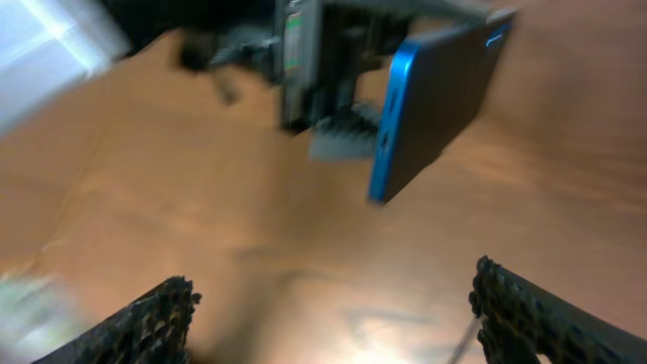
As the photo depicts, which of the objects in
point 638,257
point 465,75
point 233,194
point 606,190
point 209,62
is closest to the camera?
point 465,75

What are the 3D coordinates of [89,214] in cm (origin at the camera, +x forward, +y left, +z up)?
(73.2, 52.0, -7.7)

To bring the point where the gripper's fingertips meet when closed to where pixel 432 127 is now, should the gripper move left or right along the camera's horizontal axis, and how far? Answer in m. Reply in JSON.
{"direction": "right", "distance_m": 0.057}

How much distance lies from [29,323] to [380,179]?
3.106ft

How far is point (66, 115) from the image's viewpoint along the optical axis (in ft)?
2.268

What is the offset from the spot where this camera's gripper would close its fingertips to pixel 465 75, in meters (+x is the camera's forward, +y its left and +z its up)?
(0.078, -0.077, 0.091)

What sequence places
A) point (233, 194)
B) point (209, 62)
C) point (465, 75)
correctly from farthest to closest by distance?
point (233, 194) > point (209, 62) > point (465, 75)

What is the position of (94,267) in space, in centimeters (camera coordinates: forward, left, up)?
(66.7, 46.4, -17.8)

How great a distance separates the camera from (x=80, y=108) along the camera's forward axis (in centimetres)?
70.8

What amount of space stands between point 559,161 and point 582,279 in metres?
0.128

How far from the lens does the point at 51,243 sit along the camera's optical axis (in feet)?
2.370

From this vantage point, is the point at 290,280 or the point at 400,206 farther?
the point at 290,280

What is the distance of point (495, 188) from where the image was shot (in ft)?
1.274

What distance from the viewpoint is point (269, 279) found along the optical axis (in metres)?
0.483

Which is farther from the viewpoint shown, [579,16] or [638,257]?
[579,16]

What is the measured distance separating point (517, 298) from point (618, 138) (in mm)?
398

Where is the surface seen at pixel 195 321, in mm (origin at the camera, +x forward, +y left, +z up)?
(517, 198, -223)

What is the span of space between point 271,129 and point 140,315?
1.698ft

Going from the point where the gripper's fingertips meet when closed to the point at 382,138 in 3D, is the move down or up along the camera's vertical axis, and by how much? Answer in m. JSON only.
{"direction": "up", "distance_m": 0.052}

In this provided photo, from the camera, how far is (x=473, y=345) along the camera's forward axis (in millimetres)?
350

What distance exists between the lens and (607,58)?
1.248 ft

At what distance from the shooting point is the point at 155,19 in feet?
0.584

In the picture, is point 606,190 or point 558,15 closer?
point 606,190

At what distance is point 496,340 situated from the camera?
0.084 m

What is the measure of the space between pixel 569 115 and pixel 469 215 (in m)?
0.163

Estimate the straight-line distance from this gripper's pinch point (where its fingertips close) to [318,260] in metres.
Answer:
0.372

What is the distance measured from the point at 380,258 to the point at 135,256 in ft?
1.569
